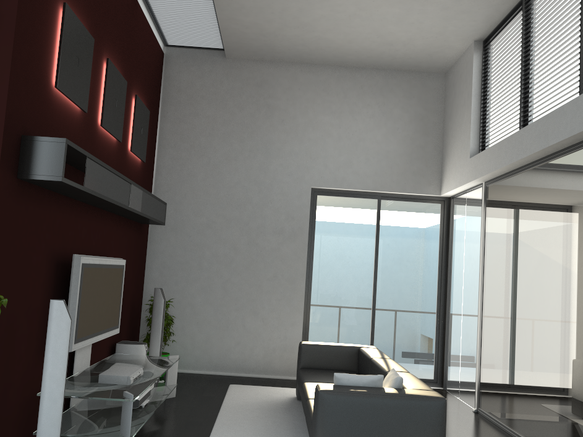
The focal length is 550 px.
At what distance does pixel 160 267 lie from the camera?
764cm

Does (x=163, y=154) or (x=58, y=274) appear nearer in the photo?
(x=58, y=274)

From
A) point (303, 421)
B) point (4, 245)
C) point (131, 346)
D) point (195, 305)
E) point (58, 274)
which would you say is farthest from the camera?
point (195, 305)

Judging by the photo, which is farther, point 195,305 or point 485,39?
point 195,305

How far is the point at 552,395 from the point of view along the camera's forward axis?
4735 mm

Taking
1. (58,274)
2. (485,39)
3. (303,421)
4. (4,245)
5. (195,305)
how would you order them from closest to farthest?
(4,245) < (58,274) < (303,421) < (485,39) < (195,305)

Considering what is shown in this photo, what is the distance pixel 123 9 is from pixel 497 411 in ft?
19.2

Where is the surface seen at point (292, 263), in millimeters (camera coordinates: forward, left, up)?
(7708, -8, -635)

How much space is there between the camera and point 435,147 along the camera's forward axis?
794 cm

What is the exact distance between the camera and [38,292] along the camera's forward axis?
13.7ft

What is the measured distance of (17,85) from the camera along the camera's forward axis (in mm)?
3643

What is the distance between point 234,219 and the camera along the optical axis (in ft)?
25.4

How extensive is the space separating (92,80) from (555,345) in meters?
4.76

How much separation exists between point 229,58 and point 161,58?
0.97 m

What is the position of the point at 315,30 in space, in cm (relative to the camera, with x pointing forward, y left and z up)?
(690, -30, 235)

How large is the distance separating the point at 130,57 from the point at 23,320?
11.3 ft

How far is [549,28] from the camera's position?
516 centimetres

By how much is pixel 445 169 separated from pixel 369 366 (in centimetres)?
334

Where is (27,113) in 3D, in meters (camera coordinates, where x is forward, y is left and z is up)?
(3.81, 1.85, 0.73)

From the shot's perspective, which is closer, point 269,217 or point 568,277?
point 568,277

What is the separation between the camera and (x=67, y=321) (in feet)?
12.4

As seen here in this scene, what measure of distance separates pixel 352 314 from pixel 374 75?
11.4 feet

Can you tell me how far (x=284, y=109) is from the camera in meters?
7.92
